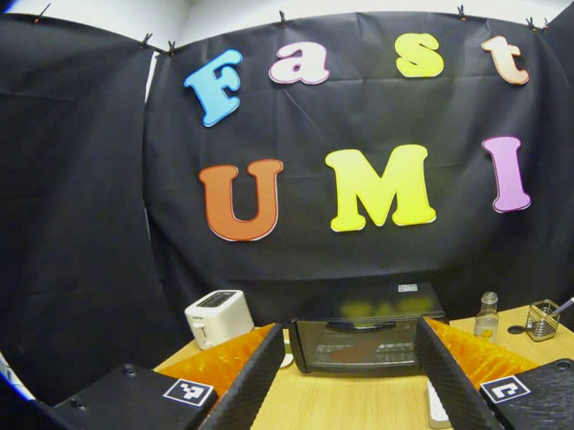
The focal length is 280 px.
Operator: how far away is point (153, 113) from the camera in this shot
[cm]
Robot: 93.1 centimetres
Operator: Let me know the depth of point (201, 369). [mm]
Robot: 96 millimetres
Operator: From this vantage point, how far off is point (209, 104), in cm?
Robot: 92.5 centimetres
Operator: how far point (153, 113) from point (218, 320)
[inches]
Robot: 34.0 inches
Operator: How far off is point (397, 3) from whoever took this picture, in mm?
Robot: 751 millimetres
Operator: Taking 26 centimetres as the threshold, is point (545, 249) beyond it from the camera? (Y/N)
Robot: Y
